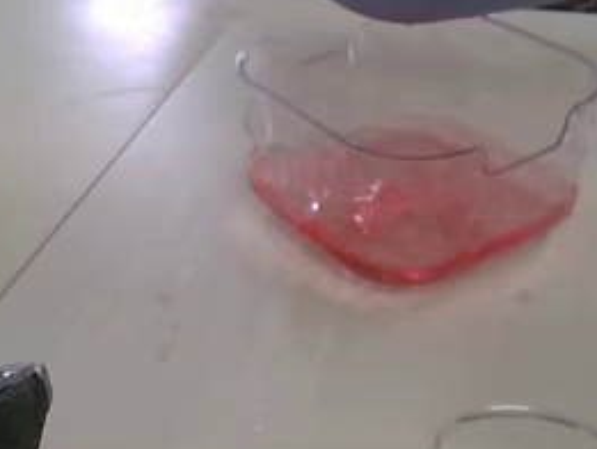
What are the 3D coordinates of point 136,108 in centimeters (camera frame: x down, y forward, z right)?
(-7.2, 57.8, -10.3)

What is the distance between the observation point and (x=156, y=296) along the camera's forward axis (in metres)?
0.417

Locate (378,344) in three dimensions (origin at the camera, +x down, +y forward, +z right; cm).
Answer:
(5.2, 38.8, 3.4)

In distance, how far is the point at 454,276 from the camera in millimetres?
429

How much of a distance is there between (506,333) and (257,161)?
0.170m

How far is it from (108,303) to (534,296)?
0.196 m

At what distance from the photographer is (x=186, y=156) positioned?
1.728 feet

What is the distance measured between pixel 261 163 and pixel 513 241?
5.40 inches

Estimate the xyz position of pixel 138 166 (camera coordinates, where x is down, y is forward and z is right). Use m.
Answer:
(-0.032, 0.517, -0.091)

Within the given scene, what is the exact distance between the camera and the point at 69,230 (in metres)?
0.464

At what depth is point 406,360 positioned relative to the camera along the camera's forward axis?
1.243 ft

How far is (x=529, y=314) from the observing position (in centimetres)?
40.4

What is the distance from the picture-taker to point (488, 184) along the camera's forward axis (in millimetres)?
447

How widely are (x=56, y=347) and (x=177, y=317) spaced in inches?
2.17

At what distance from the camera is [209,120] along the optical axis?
0.562 m

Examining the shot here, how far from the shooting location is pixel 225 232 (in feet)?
1.510
